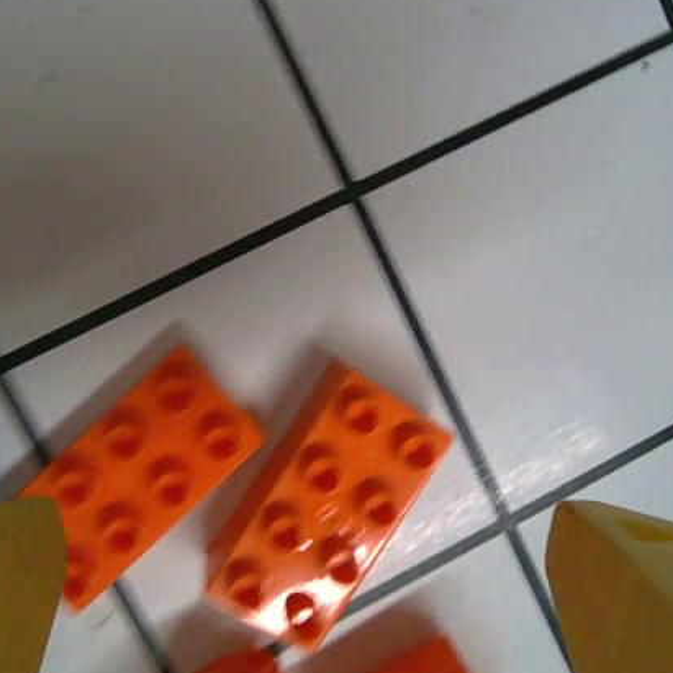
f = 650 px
Counting the orange brick at (x=356, y=456) and the orange-red lego at (x=174, y=438), how many lie further left in the image than the orange-red lego at (x=174, y=438): none or one?
none
Would a person facing the camera need to reach to their right to get the orange-red lego at (x=174, y=438)?
yes
